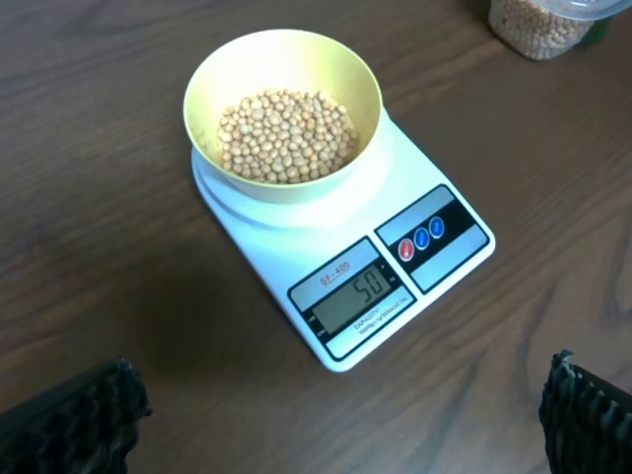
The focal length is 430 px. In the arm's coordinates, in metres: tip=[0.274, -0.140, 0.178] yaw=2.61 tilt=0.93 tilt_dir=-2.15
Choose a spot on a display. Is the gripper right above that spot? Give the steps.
Display: pixel (365, 289)
Where the gripper would land: (323, 429)
Error right in the picture ≈ 0.024 m
Error up in the picture ≈ 0.084 m
Picture right, in the arm's axes = (cos(yaw), sin(yaw)) = (cos(2.61), sin(2.61)) = (-0.862, 0.507)
Picture up, in the arm's axes = (-sin(yaw), cos(yaw)) = (-0.507, -0.862)
Move = error right × picture right + error up × picture up = 0.024 × (-0.862, 0.507) + 0.084 × (-0.507, -0.862) = (-0.063, -0.060) m
New position = tip + move = (0.274, -0.140) + (-0.063, -0.060) = (0.211, -0.200) m
Distance to move = √((-0.063)² + (-0.060)²) = 0.087 m
Lined up (within 0.02 m)? 0.087 ≥ 0.02, so no
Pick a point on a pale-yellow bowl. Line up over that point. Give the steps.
Pale-yellow bowl: pixel (295, 59)
Where the gripper would land: (323, 429)
Error right in the picture ≈ -0.029 m
Error up in the picture ≈ 0.228 m
Picture right, in the arm's axes = (cos(yaw), sin(yaw)) = (cos(2.61), sin(2.61)) = (-0.862, 0.507)
Picture up, in the arm's axes = (-sin(yaw), cos(yaw)) = (-0.507, -0.862)
Move = error right × picture right + error up × picture up = -0.029 × (-0.862, 0.507) + 0.228 × (-0.507, -0.862) = (-0.091, -0.211) m
New position = tip + move = (0.274, -0.140) + (-0.091, -0.211) = (0.183, -0.351) m
Distance to move = √((-0.091)² + (-0.211)²) = 0.230 m
Lined up before moving (within 0.02 m)? 0.230 ≥ 0.02, so no
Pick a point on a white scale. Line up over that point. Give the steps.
White scale: pixel (360, 254)
Where the gripper would land: (323, 429)
Error right in the picture ≈ 0.020 m
Error up in the picture ≈ 0.106 m
Picture right, in the arm's axes = (cos(yaw), sin(yaw)) = (cos(2.61), sin(2.61)) = (-0.862, 0.507)
Picture up, in the arm's axes = (-sin(yaw), cos(yaw)) = (-0.507, -0.862)
Move = error right × picture right + error up × picture up = 0.020 × (-0.862, 0.507) + 0.106 × (-0.507, -0.862) = (-0.071, -0.081) m
New position = tip + move = (0.274, -0.140) + (-0.071, -0.081) = (0.203, -0.221) m
Distance to move = √((-0.071)² + (-0.081)²) = 0.108 m
Lined up before moving (within 0.02 m)? 0.108 ≥ 0.02, so no
